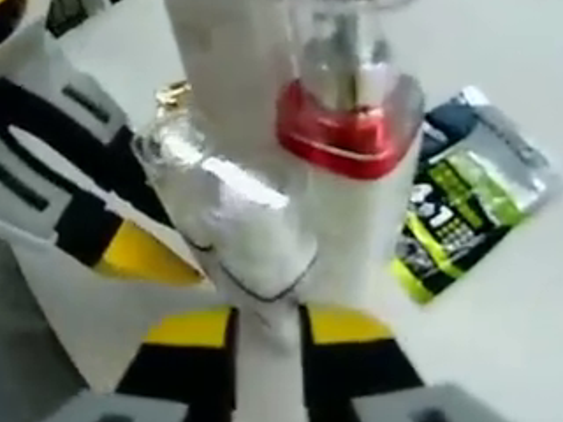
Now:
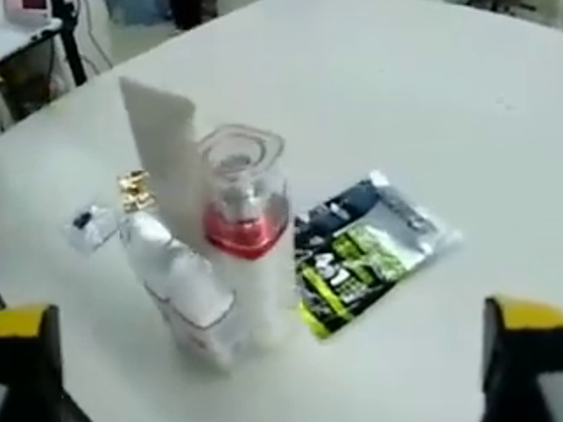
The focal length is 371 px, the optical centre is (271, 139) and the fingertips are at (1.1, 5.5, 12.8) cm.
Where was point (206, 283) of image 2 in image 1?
[277, 229]
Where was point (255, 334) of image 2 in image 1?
[344, 296]
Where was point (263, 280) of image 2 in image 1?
[373, 213]
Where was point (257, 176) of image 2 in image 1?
[380, 28]
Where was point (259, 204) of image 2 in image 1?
[381, 79]
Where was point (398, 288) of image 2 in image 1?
[512, 235]
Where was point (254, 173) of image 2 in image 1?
[376, 17]
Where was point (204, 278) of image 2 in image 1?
[274, 220]
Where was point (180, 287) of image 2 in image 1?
[233, 234]
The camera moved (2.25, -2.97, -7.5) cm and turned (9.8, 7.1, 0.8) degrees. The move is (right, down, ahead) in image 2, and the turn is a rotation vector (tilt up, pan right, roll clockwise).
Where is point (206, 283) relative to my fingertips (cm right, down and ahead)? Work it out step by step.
Match in image 1: (277, 229)
Lens distortion: too large to triangulate
Depth by eye: about 17.4 cm
Right of the camera: about -3.2 cm
Down from the camera: about 7.2 cm
Offset = (right, down, depth) - fingertips = (-3.2, 7.2, 17.4) - (1.1, 5.5, 12.8) = (-4.3, 1.7, 4.6) cm
Between the fingers? no
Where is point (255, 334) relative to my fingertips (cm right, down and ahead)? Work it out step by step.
Match in image 1: (344, 296)
Lens distortion: too large to triangulate
Depth by eye: about 21.9 cm
Right of the camera: about -1.0 cm
Down from the camera: about 12.8 cm
Offset = (right, down, depth) - fingertips = (-1.0, 12.8, 21.9) - (1.1, 5.5, 12.8) = (-2.1, 7.3, 9.1) cm
Between the fingers? no
